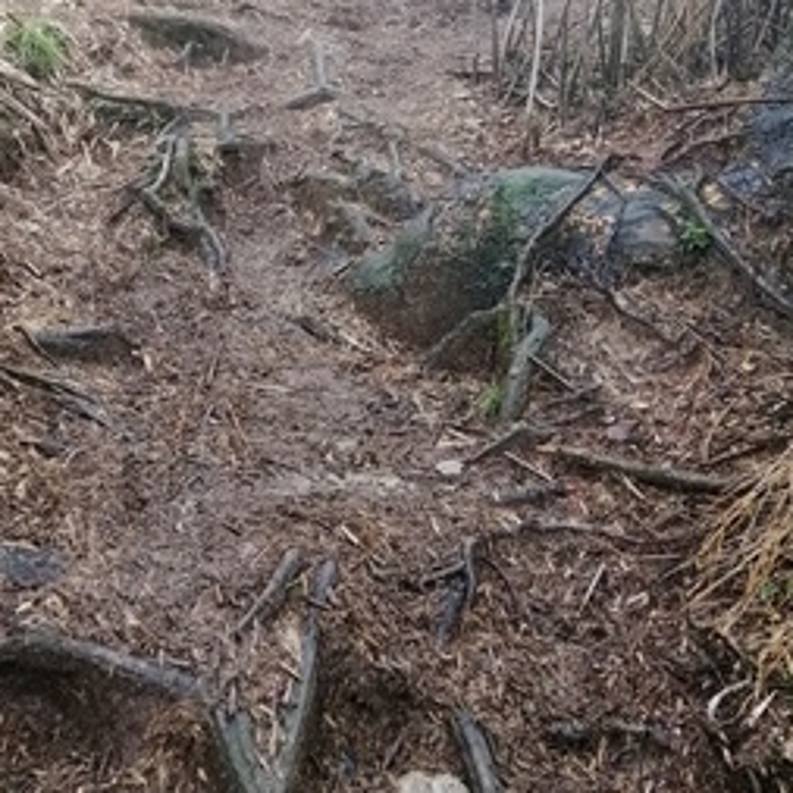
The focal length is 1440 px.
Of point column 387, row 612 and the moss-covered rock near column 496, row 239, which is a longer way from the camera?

moss-covered rock near column 496, row 239

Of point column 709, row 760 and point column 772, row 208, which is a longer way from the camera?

point column 772, row 208

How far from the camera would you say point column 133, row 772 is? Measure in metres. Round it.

1.6

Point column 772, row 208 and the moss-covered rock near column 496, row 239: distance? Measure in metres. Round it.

0.5

